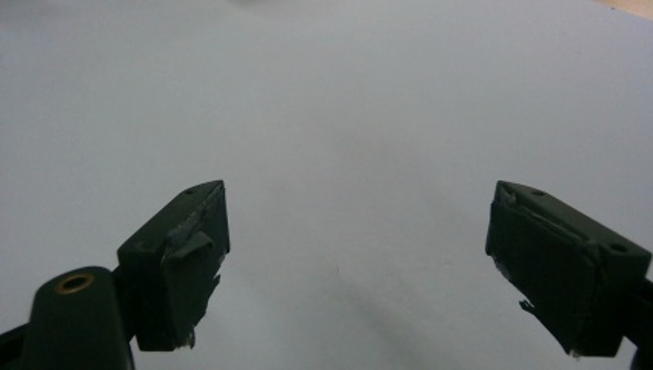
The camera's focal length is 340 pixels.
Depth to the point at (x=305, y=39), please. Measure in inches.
About 11 in

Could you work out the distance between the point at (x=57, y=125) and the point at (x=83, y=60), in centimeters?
About 7 cm

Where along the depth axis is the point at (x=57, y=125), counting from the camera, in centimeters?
About 21 cm

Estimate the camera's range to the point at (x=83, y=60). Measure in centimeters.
About 25 cm

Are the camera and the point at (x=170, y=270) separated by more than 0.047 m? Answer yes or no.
Yes

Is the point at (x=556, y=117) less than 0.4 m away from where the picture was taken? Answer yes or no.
Yes

